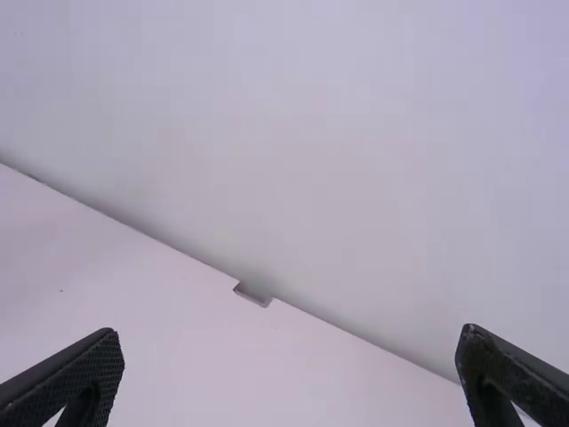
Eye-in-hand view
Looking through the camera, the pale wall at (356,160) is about 47.0 centimeters away.
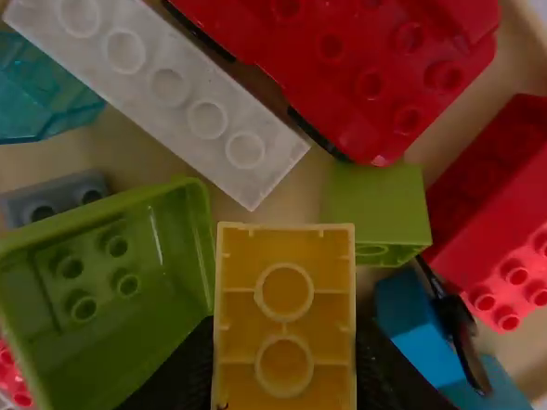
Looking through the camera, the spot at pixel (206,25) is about 9.8 centimeters away.
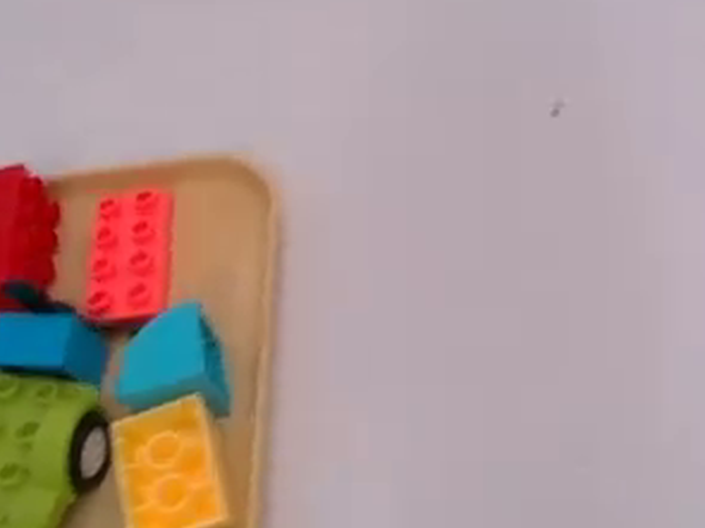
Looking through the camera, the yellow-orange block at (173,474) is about 30.6 centimeters away.
